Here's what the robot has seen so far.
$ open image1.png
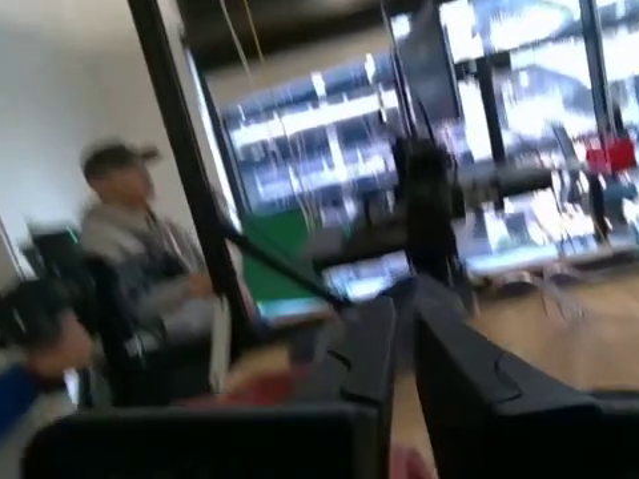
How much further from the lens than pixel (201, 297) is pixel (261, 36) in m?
2.32
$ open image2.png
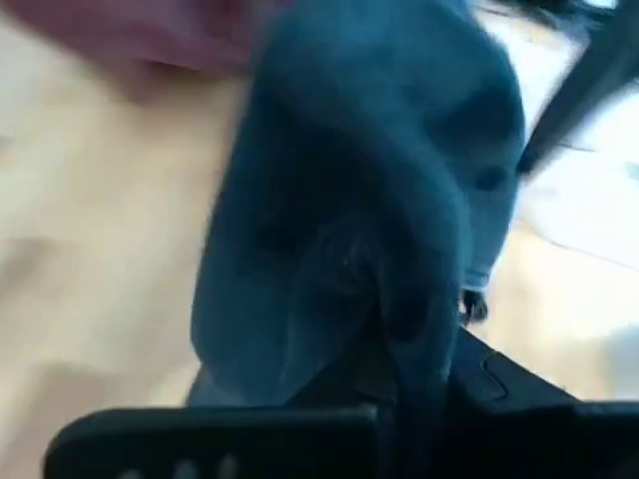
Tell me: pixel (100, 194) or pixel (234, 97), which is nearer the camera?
pixel (100, 194)
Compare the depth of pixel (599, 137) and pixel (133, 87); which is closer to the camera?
pixel (133, 87)
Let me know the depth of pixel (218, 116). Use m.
0.35
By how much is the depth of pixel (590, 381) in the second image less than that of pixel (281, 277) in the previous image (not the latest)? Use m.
0.48
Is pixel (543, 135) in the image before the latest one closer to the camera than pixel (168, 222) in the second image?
No
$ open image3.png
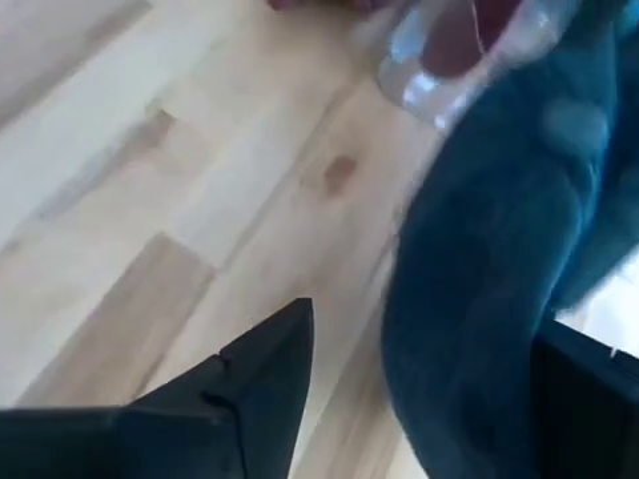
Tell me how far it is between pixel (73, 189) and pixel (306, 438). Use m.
0.18
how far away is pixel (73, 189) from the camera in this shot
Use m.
0.24
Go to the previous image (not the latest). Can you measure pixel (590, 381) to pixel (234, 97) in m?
0.36
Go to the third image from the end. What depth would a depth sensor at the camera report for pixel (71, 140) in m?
2.47
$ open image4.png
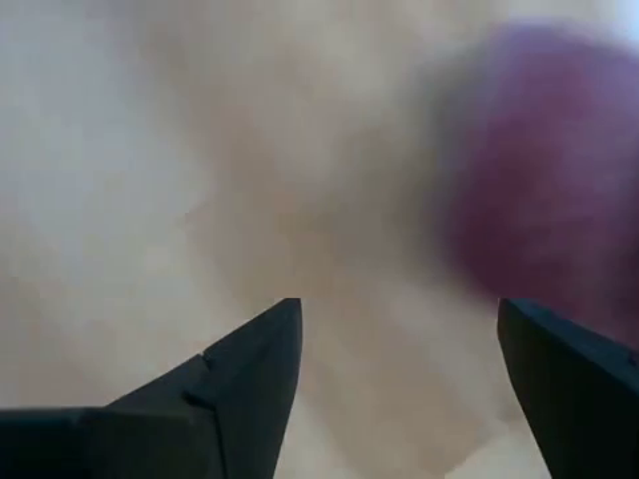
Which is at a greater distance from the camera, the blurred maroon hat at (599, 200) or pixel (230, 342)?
blurred maroon hat at (599, 200)
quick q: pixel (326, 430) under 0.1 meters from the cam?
No
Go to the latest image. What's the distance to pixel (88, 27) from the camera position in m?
0.19
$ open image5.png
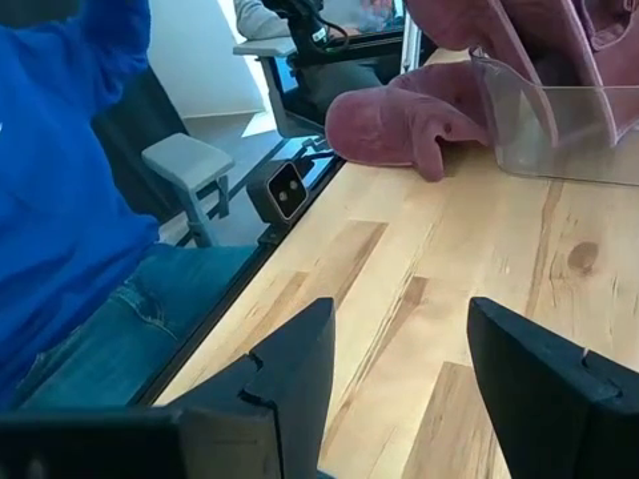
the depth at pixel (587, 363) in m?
0.06
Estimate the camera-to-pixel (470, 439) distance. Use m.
0.21
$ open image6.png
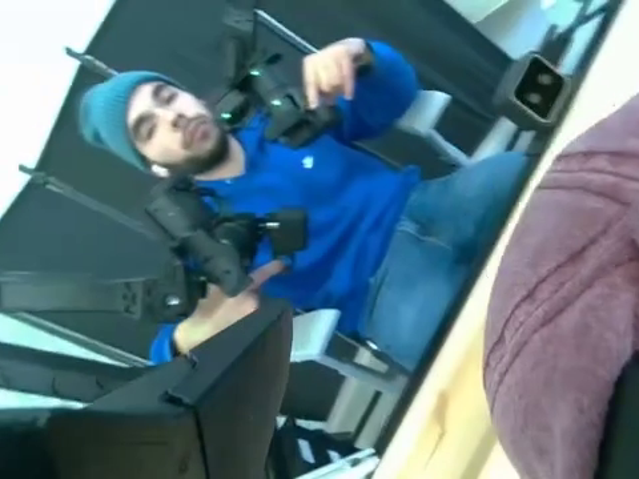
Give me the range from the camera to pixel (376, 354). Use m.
0.96
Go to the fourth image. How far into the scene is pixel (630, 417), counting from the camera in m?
0.06
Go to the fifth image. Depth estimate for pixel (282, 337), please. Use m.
0.08
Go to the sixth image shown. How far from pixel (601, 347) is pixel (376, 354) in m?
0.92
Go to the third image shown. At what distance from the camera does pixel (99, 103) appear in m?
0.25
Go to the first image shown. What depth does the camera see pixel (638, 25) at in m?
2.51
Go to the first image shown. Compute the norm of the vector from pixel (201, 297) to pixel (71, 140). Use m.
2.01
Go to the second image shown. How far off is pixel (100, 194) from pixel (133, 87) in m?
0.09
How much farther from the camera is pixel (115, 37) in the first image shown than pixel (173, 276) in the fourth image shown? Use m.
2.57
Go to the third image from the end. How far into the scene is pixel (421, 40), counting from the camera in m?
0.19
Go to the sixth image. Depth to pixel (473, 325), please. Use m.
0.31
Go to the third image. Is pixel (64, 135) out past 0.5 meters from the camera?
No
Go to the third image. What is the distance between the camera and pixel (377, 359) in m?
0.27
